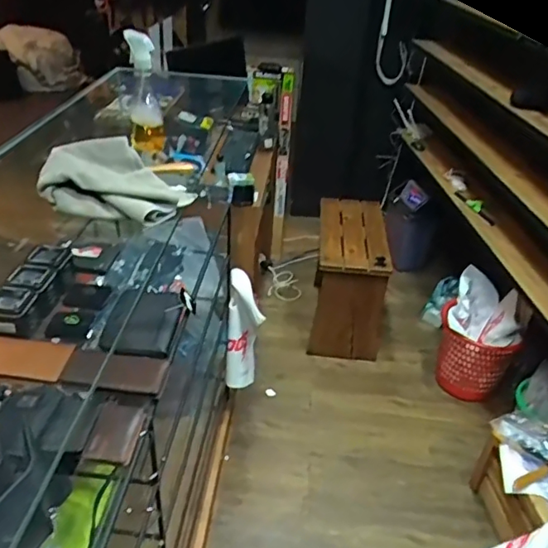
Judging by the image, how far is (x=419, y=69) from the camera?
2.339m

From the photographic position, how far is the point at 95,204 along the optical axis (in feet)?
2.708

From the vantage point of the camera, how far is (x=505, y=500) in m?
1.585

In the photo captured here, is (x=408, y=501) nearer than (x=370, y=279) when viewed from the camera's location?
Yes

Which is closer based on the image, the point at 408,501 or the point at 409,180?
the point at 408,501

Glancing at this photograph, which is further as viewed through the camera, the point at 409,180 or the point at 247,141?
the point at 409,180

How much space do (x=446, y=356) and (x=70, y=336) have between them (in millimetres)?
1474

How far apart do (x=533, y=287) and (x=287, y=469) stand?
97.8 centimetres

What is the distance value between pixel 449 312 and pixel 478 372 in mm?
265

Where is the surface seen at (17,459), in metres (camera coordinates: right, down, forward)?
(-0.342, 0.248, 0.734)

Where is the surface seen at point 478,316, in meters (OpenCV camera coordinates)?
(0.775, 0.162, 2.093)

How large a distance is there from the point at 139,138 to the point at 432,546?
142.5 cm

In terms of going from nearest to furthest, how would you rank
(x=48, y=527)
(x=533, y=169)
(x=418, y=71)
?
(x=48, y=527) < (x=533, y=169) < (x=418, y=71)

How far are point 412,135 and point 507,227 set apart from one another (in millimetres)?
831

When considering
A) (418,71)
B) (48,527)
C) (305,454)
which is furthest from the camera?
(418,71)

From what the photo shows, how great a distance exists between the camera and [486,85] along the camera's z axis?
1.575 meters

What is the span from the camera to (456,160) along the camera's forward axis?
223.5cm

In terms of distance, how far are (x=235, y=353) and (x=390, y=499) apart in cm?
67.6

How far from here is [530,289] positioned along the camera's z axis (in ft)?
5.552

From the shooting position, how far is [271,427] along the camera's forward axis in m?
2.047

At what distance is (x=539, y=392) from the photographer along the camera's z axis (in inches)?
67.80

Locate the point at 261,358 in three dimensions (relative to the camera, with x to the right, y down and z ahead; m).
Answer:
(-0.054, 0.350, 2.297)

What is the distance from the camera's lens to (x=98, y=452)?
806 mm
